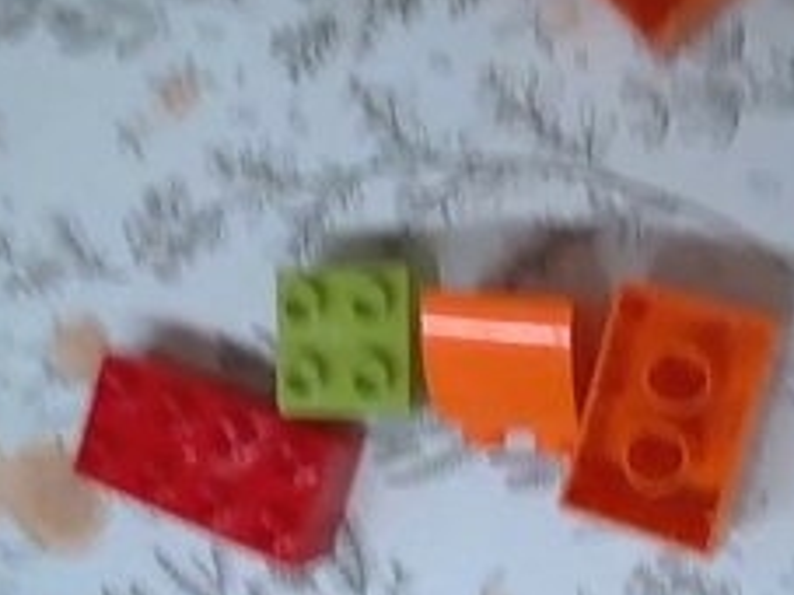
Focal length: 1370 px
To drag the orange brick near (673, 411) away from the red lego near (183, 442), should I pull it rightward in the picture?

yes

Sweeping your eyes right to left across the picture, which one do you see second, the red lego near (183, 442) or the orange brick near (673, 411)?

the red lego

